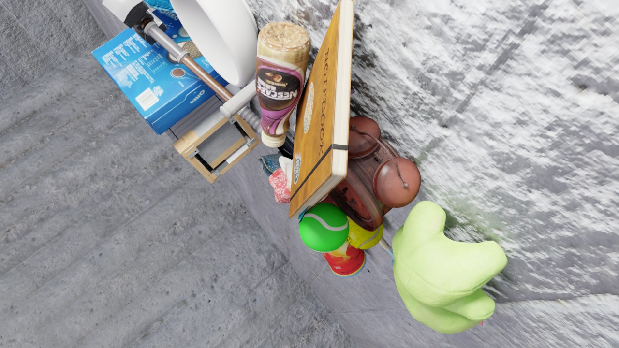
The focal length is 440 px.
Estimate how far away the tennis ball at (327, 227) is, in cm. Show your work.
Edges: (298, 226), (348, 226)
Real size ≈ 6.5 cm
Apparent size = 348 − 298 = 50 px
Depth = focal length × real size / apparent size = 440 × 6.5 / 50 = 57.2 cm
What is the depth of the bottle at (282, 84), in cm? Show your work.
Edges: (285, 21), (278, 147)
Real size ≈ 15.6 cm
Apparent size = √((285 − 278)² + (147 − 21)²) = 126 px
Depth = focal length × real size / apparent size = 440 × 15.6 / 126 = 54.5 cm
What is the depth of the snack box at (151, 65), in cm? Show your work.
Edges: (126, 28), (190, 112)
Real size ≈ 20.0 cm
Apparent size = √((190 − 126)² + (112 − 28)²) = 106 px
Depth = focal length × real size / apparent size = 440 × 20.0 / 106 = 83.0 cm
